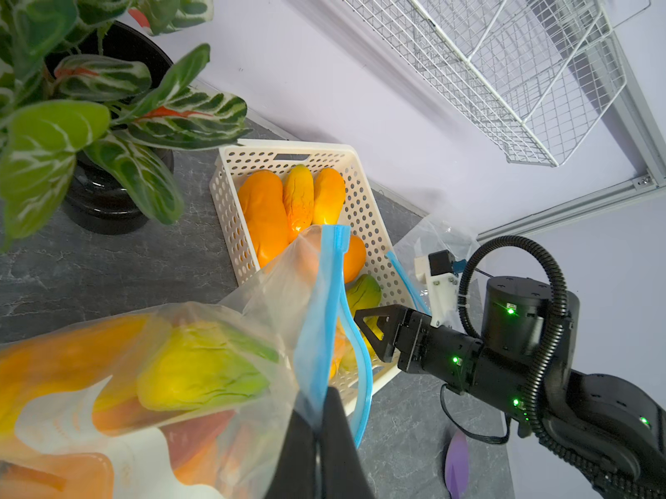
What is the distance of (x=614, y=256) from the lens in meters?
0.685

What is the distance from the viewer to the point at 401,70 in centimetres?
45.4

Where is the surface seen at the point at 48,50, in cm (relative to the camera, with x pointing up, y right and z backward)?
(6.7, -10.2, -9.1)

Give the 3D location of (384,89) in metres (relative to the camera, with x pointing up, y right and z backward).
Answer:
(0.255, 0.085, -0.480)

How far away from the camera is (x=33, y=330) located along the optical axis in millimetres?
240

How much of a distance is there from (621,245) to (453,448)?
0.566 metres

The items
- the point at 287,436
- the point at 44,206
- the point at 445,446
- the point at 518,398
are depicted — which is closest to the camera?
the point at 287,436

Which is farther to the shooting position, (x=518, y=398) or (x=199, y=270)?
(x=199, y=270)

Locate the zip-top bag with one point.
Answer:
(80,389)

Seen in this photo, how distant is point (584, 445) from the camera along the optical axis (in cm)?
21.8

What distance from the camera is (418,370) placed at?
32.0 centimetres

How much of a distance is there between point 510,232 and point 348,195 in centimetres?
57.8

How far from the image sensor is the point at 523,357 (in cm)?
24.9

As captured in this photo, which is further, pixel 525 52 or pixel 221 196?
pixel 525 52

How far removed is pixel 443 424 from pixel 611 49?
1.988 feet

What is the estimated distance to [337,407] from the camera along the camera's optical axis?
0.276 feet

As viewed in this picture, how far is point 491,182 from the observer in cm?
68.9

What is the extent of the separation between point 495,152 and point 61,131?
692mm
